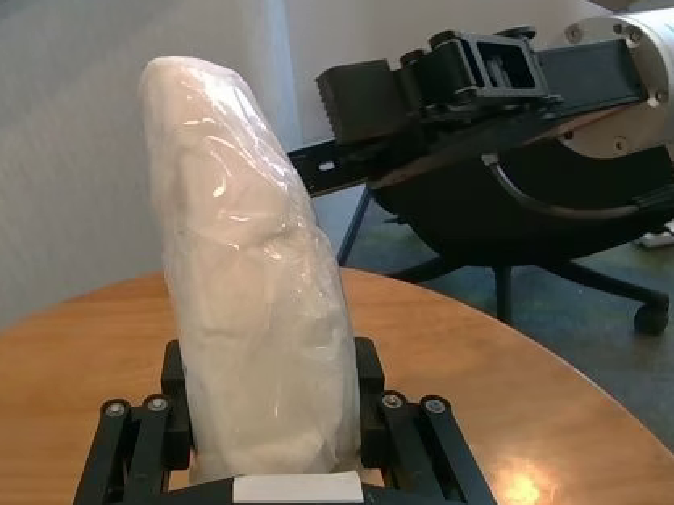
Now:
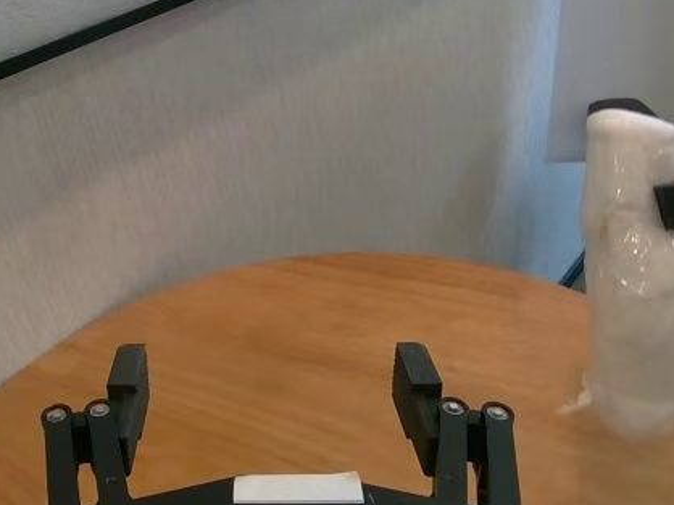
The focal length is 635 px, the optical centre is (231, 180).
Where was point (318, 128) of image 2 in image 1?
[73, 158]
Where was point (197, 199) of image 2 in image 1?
out of view
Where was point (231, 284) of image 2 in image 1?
[5, 348]
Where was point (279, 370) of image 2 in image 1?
[70, 427]
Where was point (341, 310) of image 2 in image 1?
[124, 344]
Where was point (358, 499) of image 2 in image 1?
on the gripper
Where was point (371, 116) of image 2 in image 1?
[127, 135]
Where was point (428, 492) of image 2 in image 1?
out of view
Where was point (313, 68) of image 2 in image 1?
[53, 99]
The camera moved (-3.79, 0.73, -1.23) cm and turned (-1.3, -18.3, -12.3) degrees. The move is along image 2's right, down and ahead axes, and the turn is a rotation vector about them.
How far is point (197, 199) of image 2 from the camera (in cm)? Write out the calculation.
Same point in image 1: out of view, so can't triangulate
Estimated depth ≈ 63.0 cm
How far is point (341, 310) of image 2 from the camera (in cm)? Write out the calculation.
Same point in image 1: (124, 344)
Lens distortion: small
With the camera's turn undone = (124, 344) rotated by (1.3, 18.3, 12.3) degrees = (296, 323)
Disparity in x = 296 - 341 = -45 px
Pixels from centre = 296 - 231 = 65 px
Depth = (focal length × move right - pixels from centre × move ahead) / disparity = (635 × (-3.79) - 65 × (-1.23)) / (-45) = (-2406.65 - (-79.95)) / (-45) = -2326.7 / (-45) = 51.7 cm
